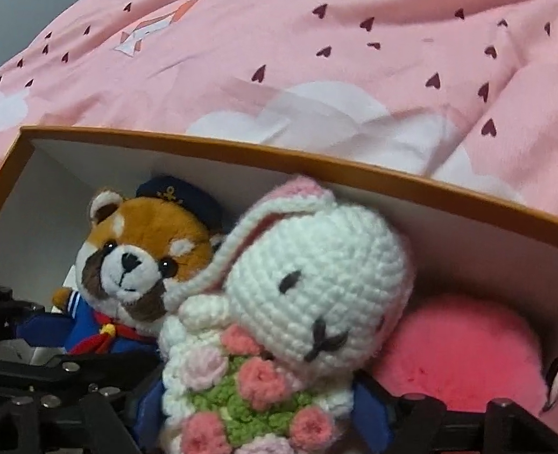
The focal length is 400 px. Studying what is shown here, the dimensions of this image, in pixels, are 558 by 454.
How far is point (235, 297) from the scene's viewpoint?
11.4cm

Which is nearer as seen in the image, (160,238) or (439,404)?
(439,404)

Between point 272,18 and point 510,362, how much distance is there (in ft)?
1.020

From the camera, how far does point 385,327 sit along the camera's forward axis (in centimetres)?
11.2

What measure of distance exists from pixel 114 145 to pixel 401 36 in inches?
9.13

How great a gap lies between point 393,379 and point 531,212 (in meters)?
0.083

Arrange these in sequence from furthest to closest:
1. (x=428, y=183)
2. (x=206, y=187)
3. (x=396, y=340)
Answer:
(x=206, y=187) → (x=396, y=340) → (x=428, y=183)

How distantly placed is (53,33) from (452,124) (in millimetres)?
588

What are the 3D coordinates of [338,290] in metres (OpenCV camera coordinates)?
(0.016, 0.016, 0.103)

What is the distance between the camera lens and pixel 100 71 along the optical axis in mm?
398

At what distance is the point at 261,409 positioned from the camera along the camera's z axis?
103 mm

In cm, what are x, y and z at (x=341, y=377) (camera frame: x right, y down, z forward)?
(1.9, 4.4, 11.3)

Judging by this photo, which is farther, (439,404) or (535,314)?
(535,314)

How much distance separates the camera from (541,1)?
0.286m

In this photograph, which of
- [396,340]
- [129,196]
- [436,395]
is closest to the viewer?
[436,395]

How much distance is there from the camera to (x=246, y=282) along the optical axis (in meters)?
0.112

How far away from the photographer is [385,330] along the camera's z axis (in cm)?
11.3

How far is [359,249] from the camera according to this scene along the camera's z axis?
0.106 meters

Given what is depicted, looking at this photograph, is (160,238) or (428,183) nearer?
(428,183)

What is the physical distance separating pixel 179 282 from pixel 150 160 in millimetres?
58

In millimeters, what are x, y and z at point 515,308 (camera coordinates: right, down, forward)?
(96, 30, 140)

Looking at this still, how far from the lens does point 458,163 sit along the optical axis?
0.712 ft

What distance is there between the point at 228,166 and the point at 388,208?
2.39 inches
